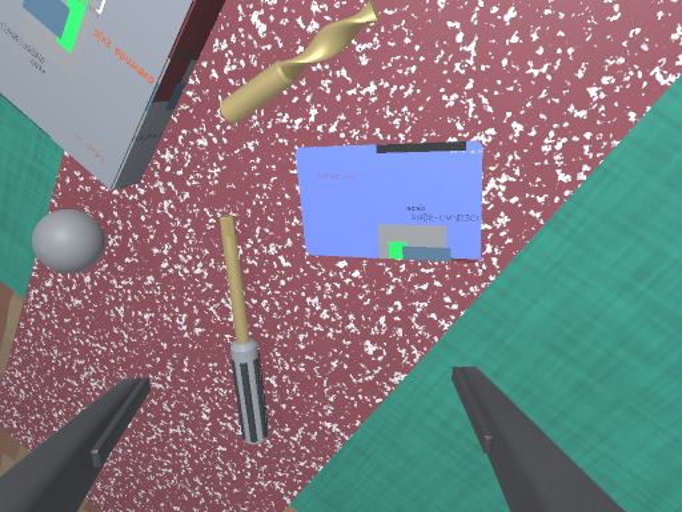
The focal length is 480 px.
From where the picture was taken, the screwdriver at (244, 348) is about 26.7 cm away.
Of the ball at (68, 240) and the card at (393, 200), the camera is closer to the card.
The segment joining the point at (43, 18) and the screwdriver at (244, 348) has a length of 19.0 cm.
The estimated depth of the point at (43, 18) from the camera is 22.8 cm.
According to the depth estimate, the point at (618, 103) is 17.9 cm from the camera.
